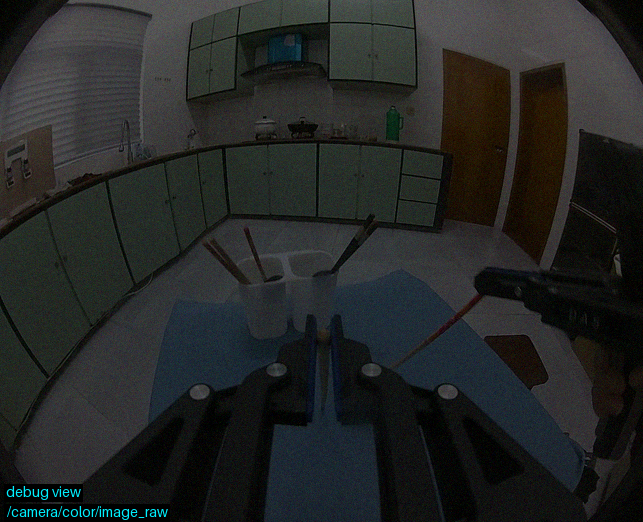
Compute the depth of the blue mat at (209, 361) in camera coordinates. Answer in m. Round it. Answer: 0.3 m
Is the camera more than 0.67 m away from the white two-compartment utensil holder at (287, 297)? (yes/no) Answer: no
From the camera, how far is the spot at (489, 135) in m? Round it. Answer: 2.0 m
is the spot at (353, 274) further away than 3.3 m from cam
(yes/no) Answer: no
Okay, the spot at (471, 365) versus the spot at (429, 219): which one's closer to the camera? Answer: the spot at (471, 365)
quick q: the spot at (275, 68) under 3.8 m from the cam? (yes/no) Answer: yes
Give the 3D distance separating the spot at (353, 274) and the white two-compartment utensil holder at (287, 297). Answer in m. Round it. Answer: 1.2 m
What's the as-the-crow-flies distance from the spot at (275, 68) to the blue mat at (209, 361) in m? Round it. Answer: 2.4 m
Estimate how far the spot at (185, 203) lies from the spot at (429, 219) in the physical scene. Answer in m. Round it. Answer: 2.1 m
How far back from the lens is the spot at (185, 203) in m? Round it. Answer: 1.7 m
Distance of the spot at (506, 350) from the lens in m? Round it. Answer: 0.7 m
